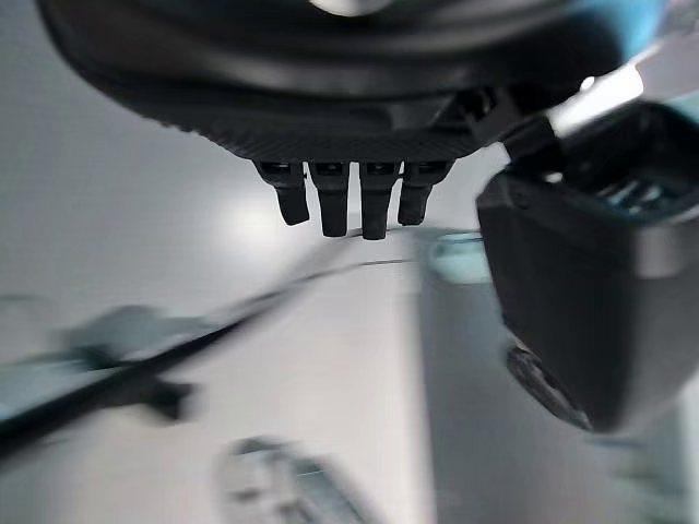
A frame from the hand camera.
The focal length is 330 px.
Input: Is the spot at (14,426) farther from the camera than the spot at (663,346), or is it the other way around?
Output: spot at (14,426)
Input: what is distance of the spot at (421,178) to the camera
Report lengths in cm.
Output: 13.6
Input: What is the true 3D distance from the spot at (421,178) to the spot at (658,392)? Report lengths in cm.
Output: 10.0
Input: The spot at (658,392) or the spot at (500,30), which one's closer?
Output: spot at (500,30)
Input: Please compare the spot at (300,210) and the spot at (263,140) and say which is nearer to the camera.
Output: spot at (263,140)
